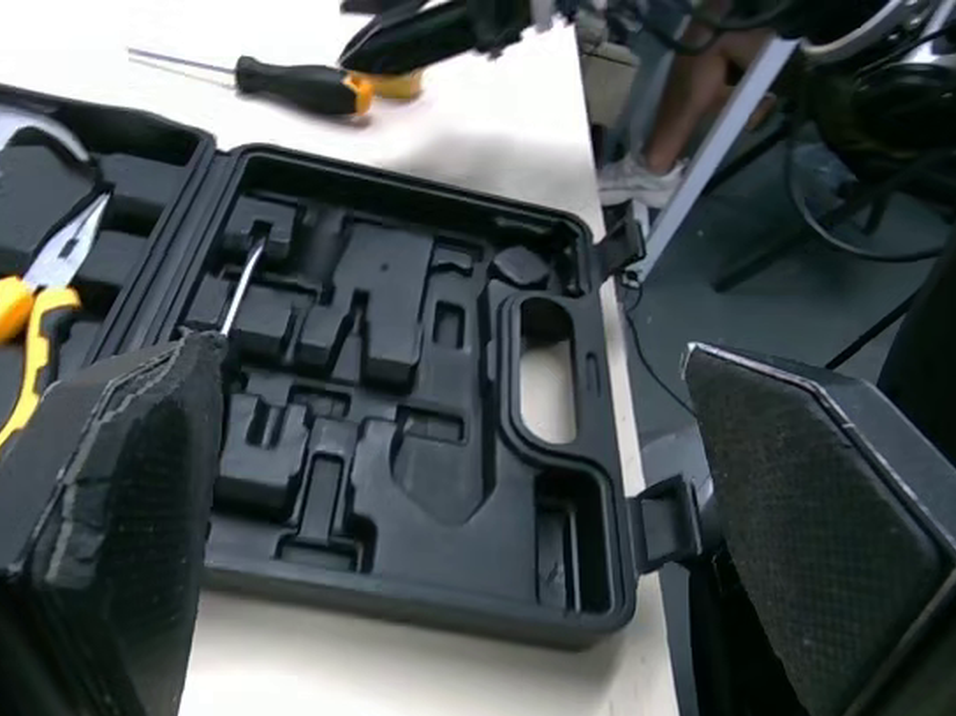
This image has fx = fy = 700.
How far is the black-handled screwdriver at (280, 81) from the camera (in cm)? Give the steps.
True span ≈ 16.1 cm
Opposite edges: (128, 51), (370, 99)
Apparent span = √((370 - 128)² + (99 - 51)²) = 247 px
Distance = focal length · true span / apparent span = 700 · 16.1 / 247 = 45.6 cm
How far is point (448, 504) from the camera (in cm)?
27.2
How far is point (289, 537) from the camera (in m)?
0.248
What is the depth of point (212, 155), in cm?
33.5
